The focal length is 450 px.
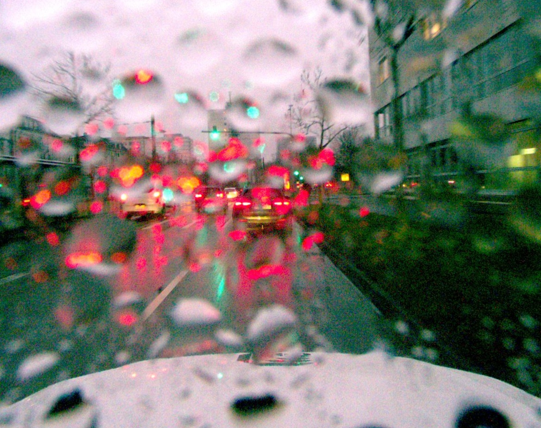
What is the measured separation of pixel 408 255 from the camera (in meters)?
7.79

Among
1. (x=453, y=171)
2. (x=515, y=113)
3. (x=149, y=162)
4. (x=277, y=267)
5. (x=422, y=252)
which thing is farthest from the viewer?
(x=149, y=162)

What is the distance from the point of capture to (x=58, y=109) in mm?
22098

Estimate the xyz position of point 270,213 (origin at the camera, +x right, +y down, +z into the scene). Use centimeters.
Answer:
(-1, -4, 1321)

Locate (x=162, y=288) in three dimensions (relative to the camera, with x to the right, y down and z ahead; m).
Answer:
(-1.65, 1.10, 6.92)

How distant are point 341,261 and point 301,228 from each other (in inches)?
166

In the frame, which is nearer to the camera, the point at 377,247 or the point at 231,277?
the point at 377,247

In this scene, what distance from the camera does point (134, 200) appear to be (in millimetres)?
22062

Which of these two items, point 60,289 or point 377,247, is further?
point 377,247

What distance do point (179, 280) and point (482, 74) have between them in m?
16.7

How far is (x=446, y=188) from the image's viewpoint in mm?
24009

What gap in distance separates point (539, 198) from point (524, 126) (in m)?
2.83

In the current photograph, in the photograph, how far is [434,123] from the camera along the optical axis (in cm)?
2422

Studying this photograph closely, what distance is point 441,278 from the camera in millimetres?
5937

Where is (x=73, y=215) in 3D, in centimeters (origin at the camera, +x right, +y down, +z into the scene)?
(-865, 5, 1969)

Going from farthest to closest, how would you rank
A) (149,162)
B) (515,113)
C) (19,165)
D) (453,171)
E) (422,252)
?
(149,162)
(453,171)
(515,113)
(19,165)
(422,252)

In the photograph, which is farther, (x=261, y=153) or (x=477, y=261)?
(x=261, y=153)

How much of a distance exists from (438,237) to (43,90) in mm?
19247

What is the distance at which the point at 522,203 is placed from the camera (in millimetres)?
16377

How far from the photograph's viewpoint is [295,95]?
22435 mm

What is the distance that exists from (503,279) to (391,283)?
4.76ft

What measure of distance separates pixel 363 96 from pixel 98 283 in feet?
60.3

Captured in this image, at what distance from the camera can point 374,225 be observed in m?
12.6
